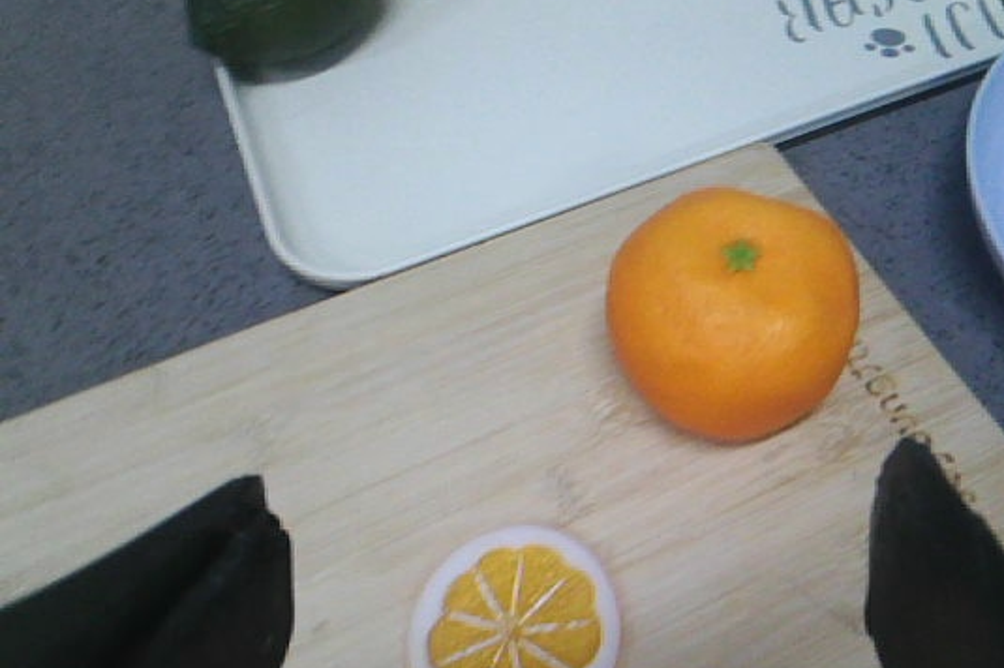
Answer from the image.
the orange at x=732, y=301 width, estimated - 7 cm
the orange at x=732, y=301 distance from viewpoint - 25 cm
